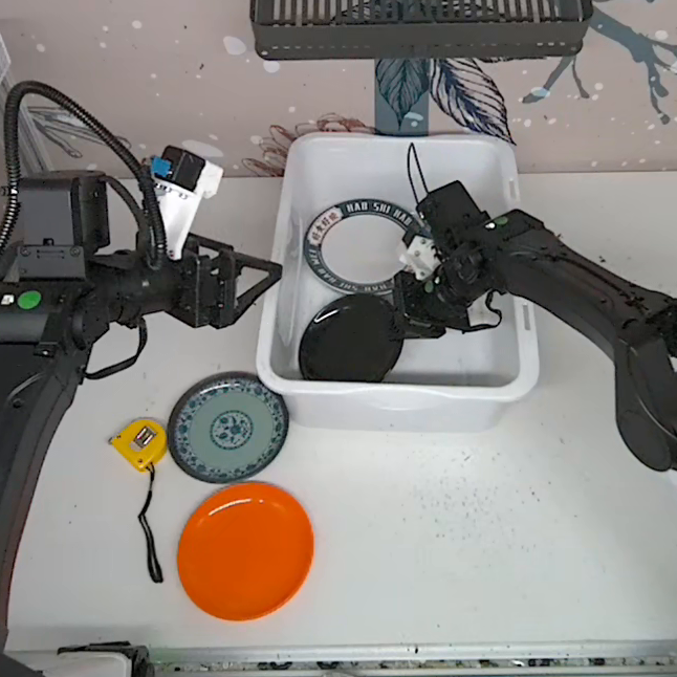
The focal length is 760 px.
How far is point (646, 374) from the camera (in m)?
0.60
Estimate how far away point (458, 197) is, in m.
0.87
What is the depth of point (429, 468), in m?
0.93
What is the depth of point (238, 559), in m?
0.85
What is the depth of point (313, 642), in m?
0.81
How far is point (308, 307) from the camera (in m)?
1.07
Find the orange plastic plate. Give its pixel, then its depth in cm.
(244, 551), 84.8 cm
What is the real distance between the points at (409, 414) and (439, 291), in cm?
15.2
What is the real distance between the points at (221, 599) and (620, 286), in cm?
53.5
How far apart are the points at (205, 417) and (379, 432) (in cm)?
22.4
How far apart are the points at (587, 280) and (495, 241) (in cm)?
11.0
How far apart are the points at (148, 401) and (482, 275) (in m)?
0.48
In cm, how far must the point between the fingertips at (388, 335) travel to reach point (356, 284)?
10.2
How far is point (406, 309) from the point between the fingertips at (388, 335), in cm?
11.3
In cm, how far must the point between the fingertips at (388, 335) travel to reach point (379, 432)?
12.6
